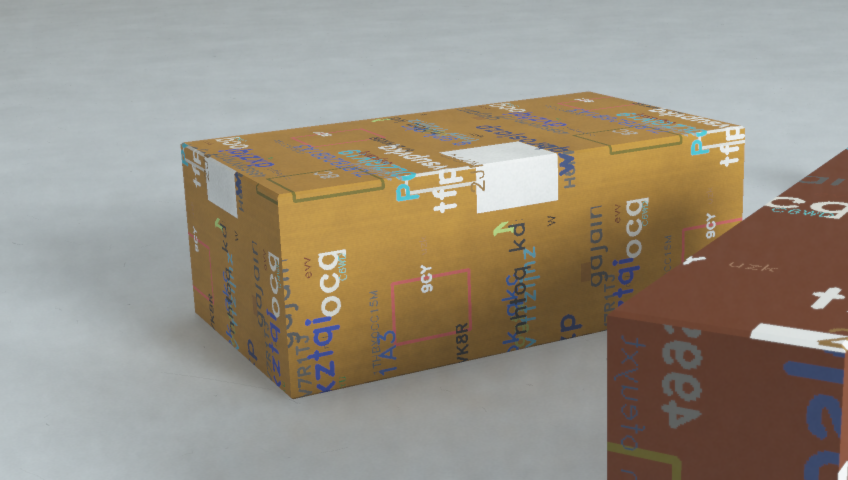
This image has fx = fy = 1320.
At what distance from the camera does the surface at (745, 343) appear? 19.8 cm.
Estimate the camera's range to the surface at (156, 95). 95.1 cm.
Who is nearer to the camera, the box near (447, 230) or the surface at (274, 31)? The box near (447, 230).
